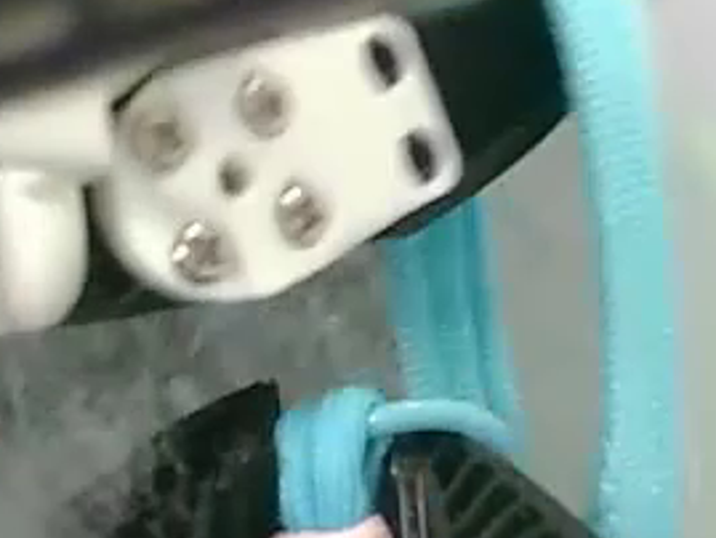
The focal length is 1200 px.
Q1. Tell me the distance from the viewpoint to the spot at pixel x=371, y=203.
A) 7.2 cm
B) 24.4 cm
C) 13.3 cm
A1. C

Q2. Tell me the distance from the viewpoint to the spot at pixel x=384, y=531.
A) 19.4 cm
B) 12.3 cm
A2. B

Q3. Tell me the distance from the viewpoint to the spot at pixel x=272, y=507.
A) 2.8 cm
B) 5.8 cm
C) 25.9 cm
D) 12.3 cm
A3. D

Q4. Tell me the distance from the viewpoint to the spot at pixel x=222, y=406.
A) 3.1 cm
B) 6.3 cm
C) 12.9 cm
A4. C

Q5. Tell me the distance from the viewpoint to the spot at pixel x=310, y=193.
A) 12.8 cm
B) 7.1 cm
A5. A

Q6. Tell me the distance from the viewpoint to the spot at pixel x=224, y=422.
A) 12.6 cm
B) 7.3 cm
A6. A

